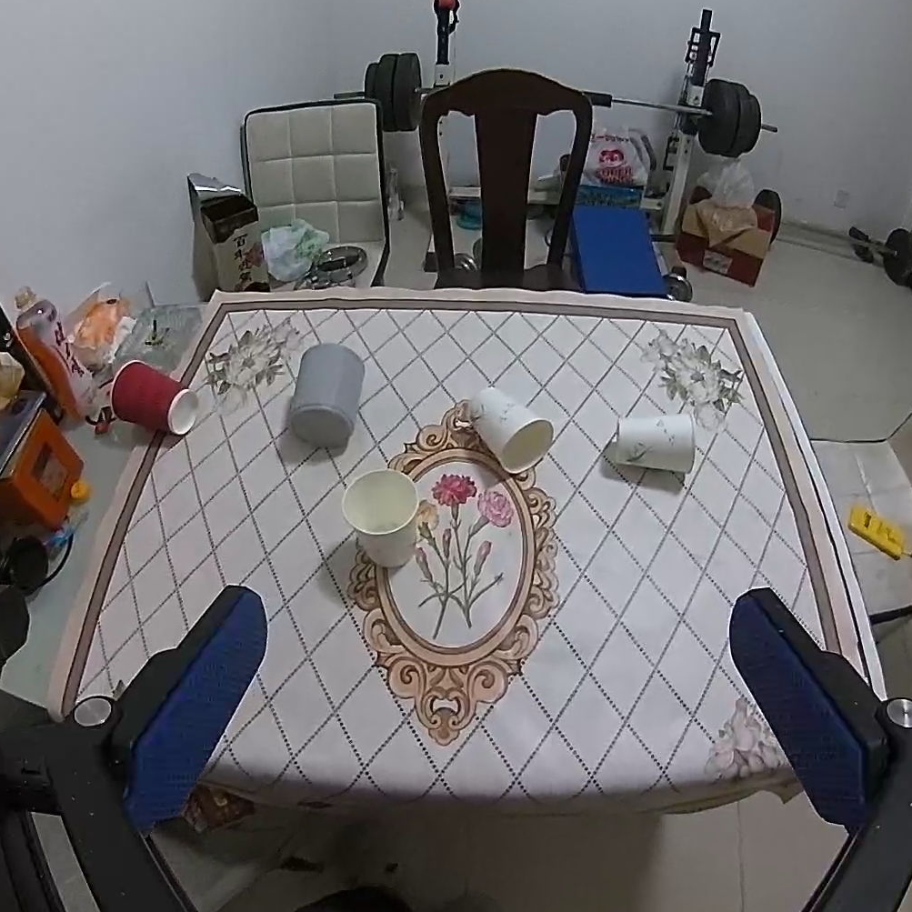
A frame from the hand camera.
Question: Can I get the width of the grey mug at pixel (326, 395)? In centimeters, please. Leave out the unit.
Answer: 8.0

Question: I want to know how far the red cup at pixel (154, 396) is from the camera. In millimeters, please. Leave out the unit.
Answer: 633

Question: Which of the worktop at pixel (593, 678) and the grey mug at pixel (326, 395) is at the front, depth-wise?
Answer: worktop

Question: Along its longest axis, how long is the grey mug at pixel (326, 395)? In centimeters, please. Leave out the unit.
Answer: 13.1

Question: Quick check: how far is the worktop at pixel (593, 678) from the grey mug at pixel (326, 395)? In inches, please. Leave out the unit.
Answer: 16.7

